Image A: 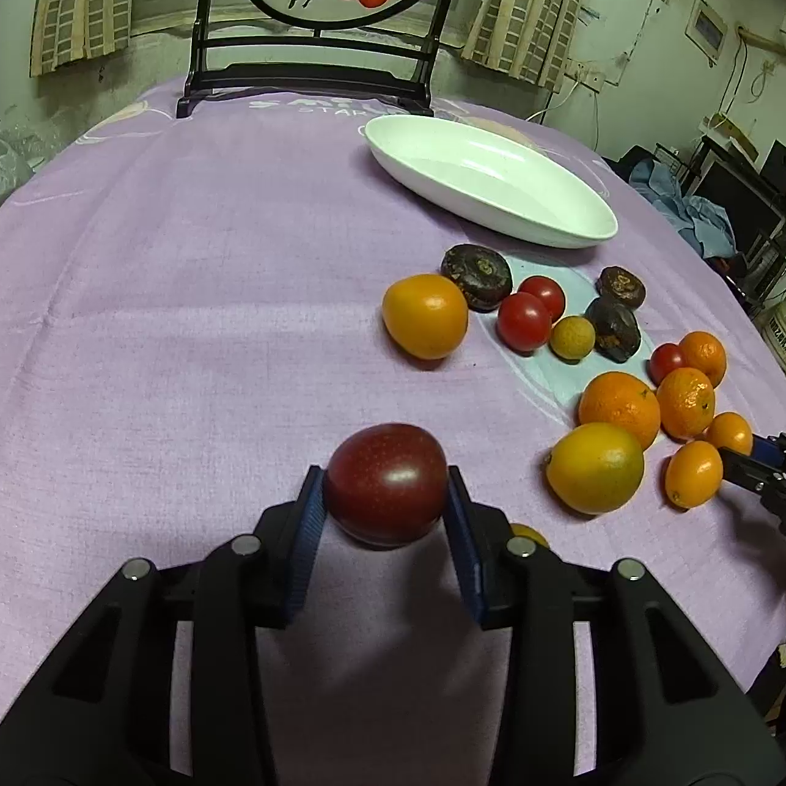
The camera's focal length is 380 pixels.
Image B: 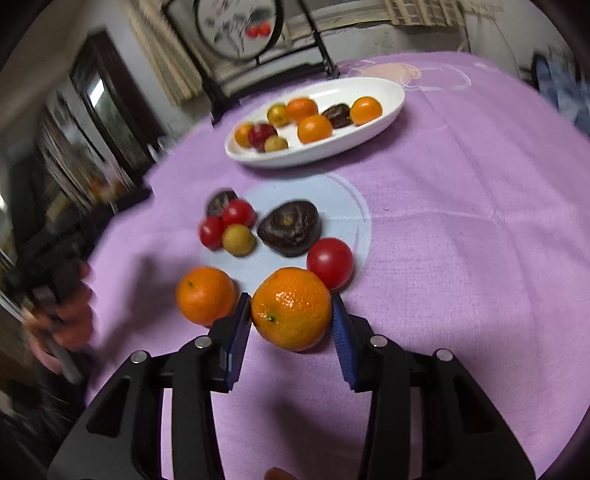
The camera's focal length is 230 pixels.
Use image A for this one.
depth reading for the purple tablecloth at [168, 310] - 6.0 inches
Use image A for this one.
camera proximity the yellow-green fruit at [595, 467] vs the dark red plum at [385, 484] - the dark red plum
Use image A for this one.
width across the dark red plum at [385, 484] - 1.4 inches
